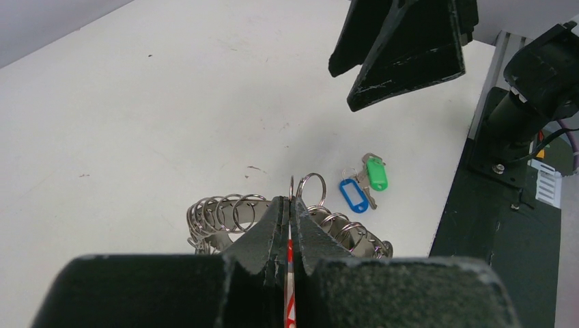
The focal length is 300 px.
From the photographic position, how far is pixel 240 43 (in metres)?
0.56

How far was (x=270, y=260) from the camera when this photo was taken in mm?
72

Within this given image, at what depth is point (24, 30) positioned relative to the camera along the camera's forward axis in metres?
0.48

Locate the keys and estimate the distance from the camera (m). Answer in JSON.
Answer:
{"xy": [364, 186], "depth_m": 0.382}

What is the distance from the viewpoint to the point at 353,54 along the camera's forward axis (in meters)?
0.28

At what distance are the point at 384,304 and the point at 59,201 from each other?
430mm

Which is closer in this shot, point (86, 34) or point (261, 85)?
point (261, 85)

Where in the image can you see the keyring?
[226,215]

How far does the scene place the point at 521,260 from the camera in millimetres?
336

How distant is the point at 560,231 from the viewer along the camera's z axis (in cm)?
35.9

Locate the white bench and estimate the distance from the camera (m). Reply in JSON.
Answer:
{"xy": [136, 102], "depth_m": 0.451}

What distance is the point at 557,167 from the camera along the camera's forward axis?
1.382 ft

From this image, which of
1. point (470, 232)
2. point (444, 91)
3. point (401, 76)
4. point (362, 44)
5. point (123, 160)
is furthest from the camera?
point (444, 91)

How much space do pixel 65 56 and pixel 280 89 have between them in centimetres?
38.3

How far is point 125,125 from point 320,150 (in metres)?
0.28

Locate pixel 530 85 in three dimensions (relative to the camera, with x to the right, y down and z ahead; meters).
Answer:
(0.278, -0.095, 0.344)

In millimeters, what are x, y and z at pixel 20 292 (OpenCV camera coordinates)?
(-270, 125, 290)

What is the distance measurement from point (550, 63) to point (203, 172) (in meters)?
0.43

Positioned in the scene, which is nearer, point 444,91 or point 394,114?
point 394,114

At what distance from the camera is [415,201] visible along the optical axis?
1.224 ft
